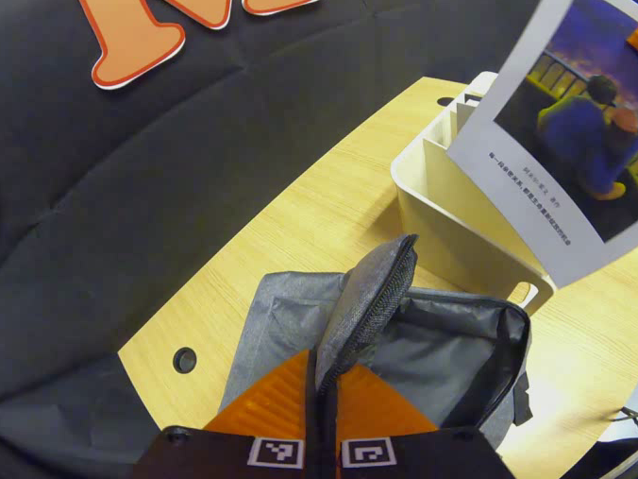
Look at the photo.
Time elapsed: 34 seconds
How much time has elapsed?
34 seconds
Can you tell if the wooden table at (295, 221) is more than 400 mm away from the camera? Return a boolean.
True
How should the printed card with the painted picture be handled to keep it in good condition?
Hold it gently by its edges so that it doesn't bend or crease.
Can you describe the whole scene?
A light wood-coloured table stands against a dark covering that has large orange letters on it. On the table are an open grey bag and a cream-coloured container with dividers, and a card with a painting of people seen from behind is beside the container. A gripper with orange fingers and black-and-white square markers reaches in from the bottom.
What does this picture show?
A gripper with orange fingers is at a grey fabric bag on a light wooden table, near a cream-coloured container and a printed card.
